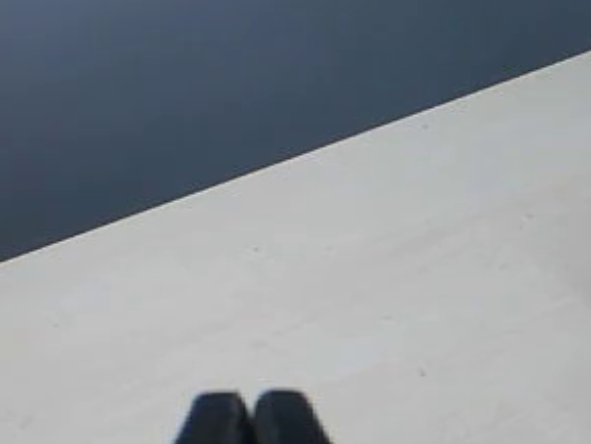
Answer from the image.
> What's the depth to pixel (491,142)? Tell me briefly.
Its depth is about 0.776 m.
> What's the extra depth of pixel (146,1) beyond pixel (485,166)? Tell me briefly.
It's 0.245 m farther away.
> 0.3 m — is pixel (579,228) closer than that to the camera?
Nope
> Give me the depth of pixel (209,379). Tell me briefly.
0.589 m, roughly.
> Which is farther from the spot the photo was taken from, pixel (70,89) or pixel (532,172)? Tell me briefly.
That would be pixel (70,89).
